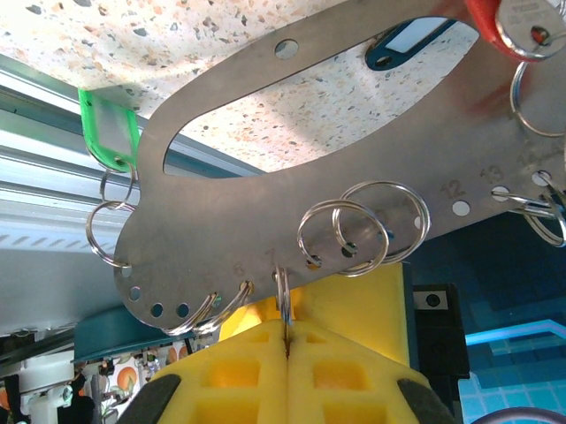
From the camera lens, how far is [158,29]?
0.11 metres

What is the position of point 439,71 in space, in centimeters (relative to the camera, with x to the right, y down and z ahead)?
(7.5, -6.8, 16.4)

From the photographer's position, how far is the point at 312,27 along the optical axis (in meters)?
0.12

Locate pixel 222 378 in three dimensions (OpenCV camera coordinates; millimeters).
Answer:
(-13, 35, 72)

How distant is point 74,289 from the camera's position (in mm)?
388

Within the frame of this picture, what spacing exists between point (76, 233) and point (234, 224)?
0.18 metres

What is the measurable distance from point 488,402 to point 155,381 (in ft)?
2.47

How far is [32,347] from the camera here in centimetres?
79.9

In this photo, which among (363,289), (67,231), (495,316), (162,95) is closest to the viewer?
(363,289)

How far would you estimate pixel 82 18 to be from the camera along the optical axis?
0.10m

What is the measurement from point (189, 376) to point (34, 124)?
0.13m

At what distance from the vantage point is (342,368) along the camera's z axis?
0.235 feet

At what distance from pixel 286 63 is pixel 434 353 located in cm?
12.8

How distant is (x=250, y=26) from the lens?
0.11m

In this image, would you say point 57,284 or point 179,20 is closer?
point 179,20

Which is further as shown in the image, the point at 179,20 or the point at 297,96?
the point at 297,96

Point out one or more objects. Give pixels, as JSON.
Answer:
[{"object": "keyring", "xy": [282, 295]}]

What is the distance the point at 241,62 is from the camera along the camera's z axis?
12.3 cm
